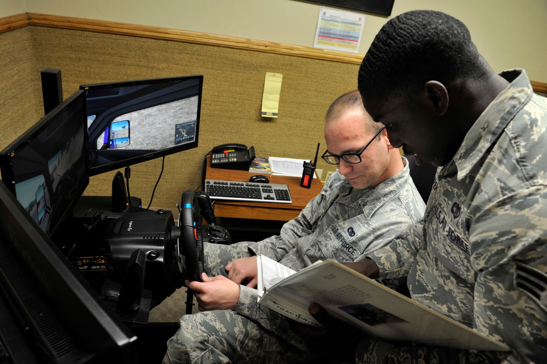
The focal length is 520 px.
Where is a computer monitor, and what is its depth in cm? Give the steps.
Position in the image: (141, 119)
Opposite edges: (89, 138), (200, 99)
Size in the image = √((200 - 89)² + (138 - 99)²) = 118 px
Real size ≈ 49.0 cm
Distance = focal length × real size / size in the image = 520 × 49.0 / 118 = 215.9 cm
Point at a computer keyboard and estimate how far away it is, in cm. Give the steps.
Position in the image: (247, 191)
Opposite edges: (205, 188), (289, 194)
Size in the image = √((289 - 205)² + (194 - 188)²) = 84 px
Real size ≈ 40.0 cm
Distance = focal length × real size / size in the image = 520 × 40.0 / 84 = 247.6 cm
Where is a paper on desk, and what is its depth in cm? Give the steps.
Position in the image: (287, 166)
Opposite edges: (269, 164), (314, 173)
Size in the image = √((314 - 269)² + (173 - 164)²) = 46 px
Real size ≈ 25.3 cm
Distance = focal length × real size / size in the image = 520 × 25.3 / 46 = 286.0 cm
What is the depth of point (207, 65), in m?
2.735
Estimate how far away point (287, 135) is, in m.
2.976
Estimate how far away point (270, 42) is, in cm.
275.5
